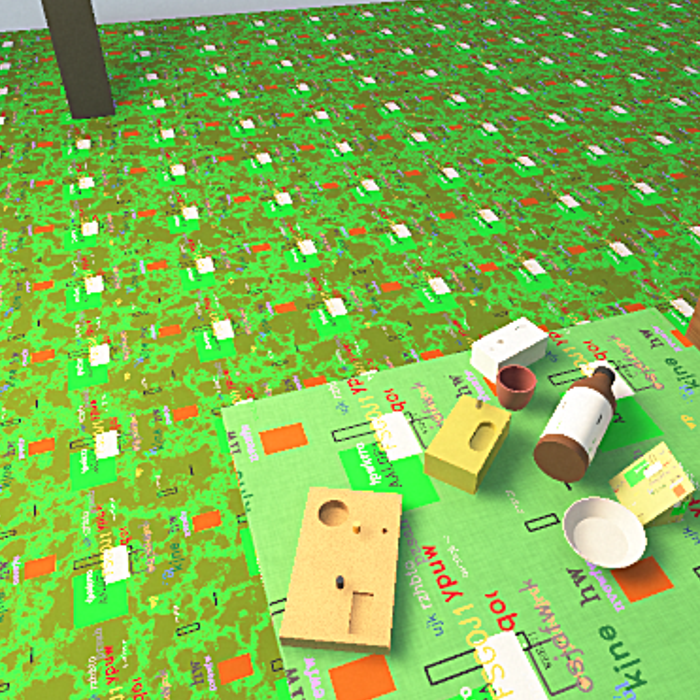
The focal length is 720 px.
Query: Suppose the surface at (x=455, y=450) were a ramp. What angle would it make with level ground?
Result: approximately 0°
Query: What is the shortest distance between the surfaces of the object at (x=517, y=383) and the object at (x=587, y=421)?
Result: approximately 38 mm
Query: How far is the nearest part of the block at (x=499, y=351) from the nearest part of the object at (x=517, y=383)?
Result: approximately 11 mm
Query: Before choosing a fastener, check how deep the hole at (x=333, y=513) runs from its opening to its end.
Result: approximately 14 mm
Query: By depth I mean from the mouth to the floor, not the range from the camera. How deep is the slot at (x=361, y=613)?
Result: approximately 5 mm
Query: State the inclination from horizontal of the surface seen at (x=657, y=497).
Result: approximately 46°
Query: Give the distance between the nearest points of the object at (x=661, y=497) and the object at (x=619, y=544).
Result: approximately 17 mm
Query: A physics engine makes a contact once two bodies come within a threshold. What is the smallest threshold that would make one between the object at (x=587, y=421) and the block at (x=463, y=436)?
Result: approximately 44 mm
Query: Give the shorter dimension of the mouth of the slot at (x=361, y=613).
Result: approximately 21 mm
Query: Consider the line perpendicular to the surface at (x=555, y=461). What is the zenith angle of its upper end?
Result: approximately 90°
